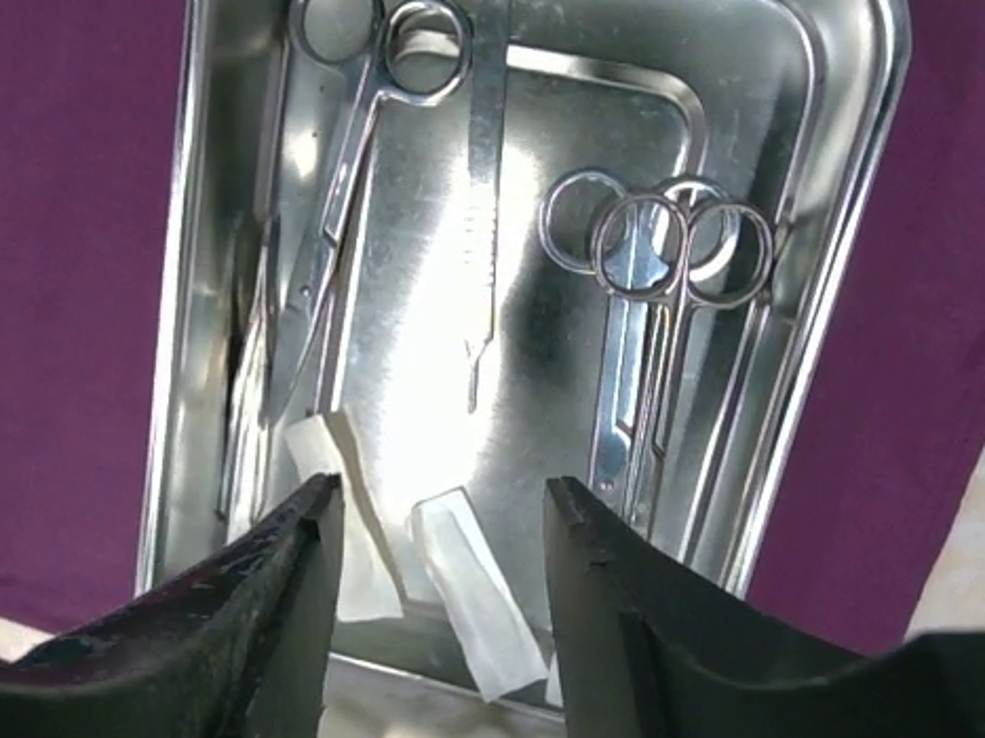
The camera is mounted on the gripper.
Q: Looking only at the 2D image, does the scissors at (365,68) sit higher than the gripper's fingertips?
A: yes
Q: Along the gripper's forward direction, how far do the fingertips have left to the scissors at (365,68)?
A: approx. 132 mm
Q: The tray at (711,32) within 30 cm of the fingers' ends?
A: yes
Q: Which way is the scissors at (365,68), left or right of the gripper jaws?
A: left
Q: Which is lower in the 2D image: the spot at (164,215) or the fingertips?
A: the fingertips
